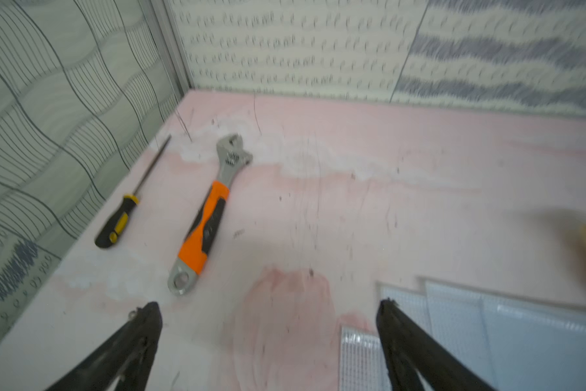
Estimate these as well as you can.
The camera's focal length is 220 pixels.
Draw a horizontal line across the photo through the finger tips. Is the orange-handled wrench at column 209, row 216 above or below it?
Above
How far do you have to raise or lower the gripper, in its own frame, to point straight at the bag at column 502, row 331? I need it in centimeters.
Down by 7.9 centimeters
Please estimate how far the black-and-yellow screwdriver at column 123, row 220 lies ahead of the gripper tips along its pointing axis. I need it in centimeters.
13.7 centimeters
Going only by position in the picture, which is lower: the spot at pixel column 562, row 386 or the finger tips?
The spot at pixel column 562, row 386
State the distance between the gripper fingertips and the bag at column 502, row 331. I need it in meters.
0.200 meters
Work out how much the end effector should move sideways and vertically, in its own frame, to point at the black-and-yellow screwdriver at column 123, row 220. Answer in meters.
Left by 0.159 meters / down by 0.047 meters
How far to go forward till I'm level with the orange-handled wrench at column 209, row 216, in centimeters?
13.2 centimeters
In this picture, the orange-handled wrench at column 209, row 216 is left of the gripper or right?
Left
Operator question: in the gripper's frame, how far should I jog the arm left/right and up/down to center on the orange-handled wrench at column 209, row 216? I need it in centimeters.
Left by 6.2 centimeters / down by 3.9 centimeters
